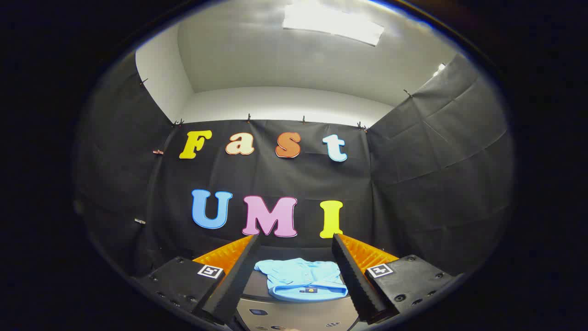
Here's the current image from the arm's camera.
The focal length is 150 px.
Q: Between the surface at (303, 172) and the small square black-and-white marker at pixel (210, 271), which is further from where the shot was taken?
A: The surface at (303, 172).
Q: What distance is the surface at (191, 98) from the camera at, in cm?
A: Roughly 188.4 centimetres.
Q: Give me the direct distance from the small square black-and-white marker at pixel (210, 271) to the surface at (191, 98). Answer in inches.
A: Roughly 120.4 inches.
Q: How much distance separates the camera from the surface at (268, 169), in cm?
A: Roughly 109.2 centimetres.
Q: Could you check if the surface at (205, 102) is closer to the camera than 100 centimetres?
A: No.
